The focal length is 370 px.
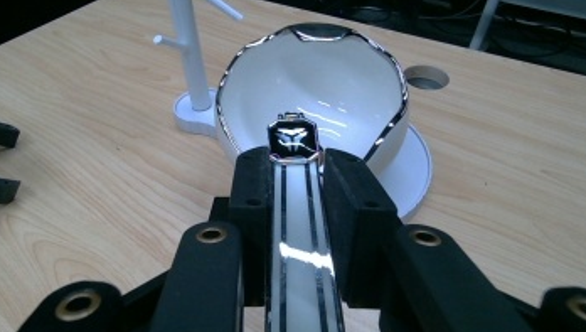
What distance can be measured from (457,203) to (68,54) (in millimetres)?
509

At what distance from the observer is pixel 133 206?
30.0 cm

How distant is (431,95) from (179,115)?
0.263 metres

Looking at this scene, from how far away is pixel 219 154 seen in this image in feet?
1.119

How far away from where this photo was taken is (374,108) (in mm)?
283

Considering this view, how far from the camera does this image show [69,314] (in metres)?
0.054

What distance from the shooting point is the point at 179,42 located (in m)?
0.299

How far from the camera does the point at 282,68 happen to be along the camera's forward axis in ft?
0.973

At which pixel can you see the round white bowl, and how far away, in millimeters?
(315, 91), 308 millimeters

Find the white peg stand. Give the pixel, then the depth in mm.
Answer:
(182, 32), 306 mm

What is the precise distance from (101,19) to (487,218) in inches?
23.11

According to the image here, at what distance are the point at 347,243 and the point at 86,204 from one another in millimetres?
293

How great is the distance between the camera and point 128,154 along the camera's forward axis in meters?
0.344

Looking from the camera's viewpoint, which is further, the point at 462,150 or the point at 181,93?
the point at 181,93

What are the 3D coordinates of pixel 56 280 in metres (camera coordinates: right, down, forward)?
(-0.173, 0.084, 0.255)

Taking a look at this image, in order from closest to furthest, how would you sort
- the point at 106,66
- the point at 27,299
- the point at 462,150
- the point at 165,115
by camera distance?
the point at 27,299, the point at 462,150, the point at 165,115, the point at 106,66

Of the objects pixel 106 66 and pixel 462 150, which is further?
pixel 106 66

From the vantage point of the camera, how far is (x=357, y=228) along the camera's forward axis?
76 millimetres

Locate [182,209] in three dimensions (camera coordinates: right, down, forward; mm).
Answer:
(-91, 36, 297)
